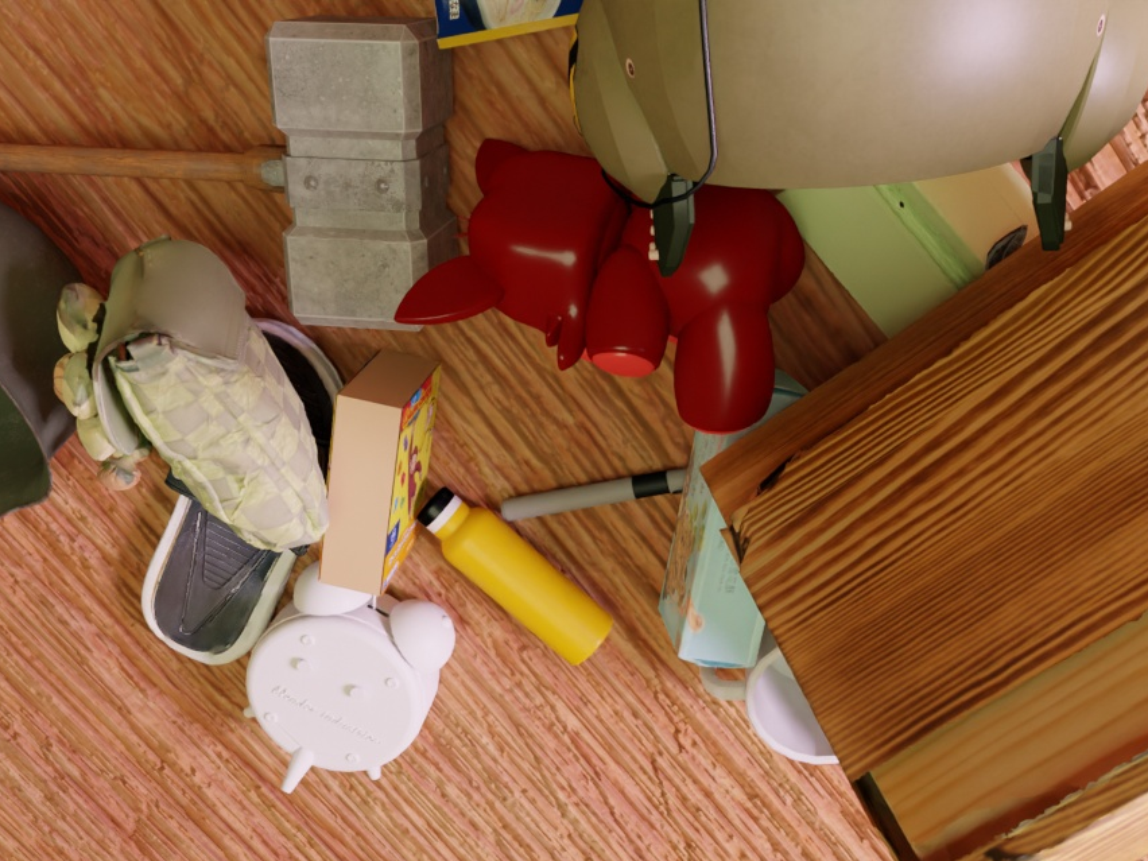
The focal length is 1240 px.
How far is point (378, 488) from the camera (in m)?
0.753
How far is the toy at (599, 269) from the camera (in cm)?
67.2
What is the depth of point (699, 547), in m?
0.718
